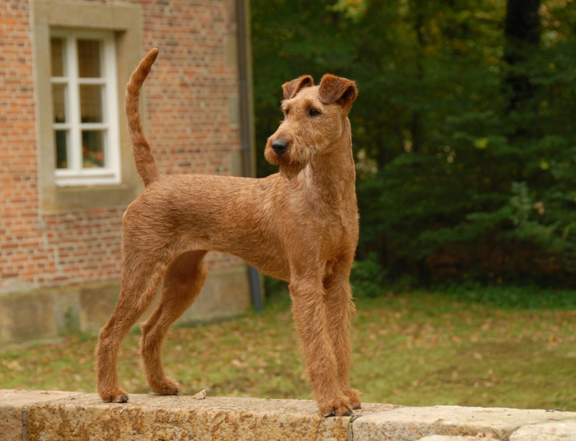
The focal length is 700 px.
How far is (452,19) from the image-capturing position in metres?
14.5

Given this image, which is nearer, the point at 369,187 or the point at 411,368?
the point at 411,368

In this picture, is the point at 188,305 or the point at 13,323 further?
the point at 13,323

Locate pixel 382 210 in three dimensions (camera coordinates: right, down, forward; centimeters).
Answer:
(173, -17, 1276)

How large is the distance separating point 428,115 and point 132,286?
9.63 meters

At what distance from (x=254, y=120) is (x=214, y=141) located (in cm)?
275

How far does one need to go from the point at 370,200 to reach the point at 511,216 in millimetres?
3179

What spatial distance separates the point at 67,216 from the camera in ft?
30.4

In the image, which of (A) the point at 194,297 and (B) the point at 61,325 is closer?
(A) the point at 194,297

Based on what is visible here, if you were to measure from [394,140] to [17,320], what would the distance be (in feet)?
28.1

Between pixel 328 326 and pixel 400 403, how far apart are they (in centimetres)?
299

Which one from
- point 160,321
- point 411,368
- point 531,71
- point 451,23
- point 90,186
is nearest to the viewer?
point 160,321

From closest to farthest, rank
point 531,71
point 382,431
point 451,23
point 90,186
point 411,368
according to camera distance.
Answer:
point 382,431 < point 411,368 < point 90,186 < point 531,71 < point 451,23

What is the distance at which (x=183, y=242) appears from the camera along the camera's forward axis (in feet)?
13.8

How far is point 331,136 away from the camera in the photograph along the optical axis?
3650 mm

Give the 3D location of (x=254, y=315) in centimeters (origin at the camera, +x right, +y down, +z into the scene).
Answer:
(-51, 146, 1068)

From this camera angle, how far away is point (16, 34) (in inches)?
348

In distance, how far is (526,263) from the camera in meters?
12.4

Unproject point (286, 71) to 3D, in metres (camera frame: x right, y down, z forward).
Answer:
(-0.02, -2.58, 12.13)

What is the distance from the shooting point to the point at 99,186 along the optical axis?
373 inches

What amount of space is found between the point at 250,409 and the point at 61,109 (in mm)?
6550

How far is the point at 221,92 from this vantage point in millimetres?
10562

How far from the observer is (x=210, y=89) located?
34.2 ft
